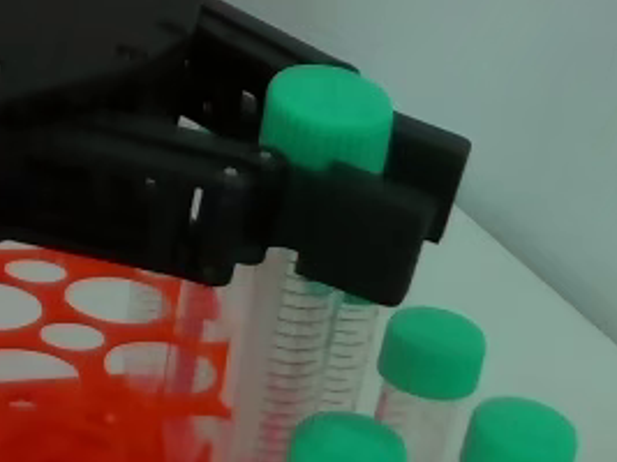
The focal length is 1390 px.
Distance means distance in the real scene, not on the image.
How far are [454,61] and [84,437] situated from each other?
1.076ft

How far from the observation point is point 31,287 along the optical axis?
0.40 m

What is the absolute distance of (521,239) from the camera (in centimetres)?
61.8

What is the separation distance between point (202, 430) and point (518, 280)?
25.5cm

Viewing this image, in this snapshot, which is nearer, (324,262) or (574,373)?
(324,262)

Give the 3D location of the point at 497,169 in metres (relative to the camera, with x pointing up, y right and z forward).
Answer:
(0.028, 0.085, 0.628)

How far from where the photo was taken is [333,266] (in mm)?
230

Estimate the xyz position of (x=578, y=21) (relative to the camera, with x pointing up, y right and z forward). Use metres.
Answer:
(0.086, 0.111, 0.576)

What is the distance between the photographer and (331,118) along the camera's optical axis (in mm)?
224

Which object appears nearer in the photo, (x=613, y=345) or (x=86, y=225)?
(x=86, y=225)

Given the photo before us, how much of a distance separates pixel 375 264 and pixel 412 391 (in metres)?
0.06

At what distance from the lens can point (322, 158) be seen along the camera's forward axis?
225 mm

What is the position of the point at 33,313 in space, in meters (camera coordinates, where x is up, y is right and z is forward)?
(-0.028, -0.090, 0.477)

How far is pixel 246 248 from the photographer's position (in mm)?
221

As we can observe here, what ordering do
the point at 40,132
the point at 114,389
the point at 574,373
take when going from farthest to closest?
the point at 574,373 → the point at 114,389 → the point at 40,132

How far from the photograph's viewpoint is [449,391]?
0.28 metres

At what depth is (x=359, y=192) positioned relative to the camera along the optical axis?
22.3cm

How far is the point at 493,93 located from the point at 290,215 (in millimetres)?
414

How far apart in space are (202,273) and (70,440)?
17.0 centimetres

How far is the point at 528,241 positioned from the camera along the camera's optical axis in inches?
24.19

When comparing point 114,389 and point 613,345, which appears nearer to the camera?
point 114,389

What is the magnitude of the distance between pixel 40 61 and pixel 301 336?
0.268 feet

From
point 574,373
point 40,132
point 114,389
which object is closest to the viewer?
point 40,132
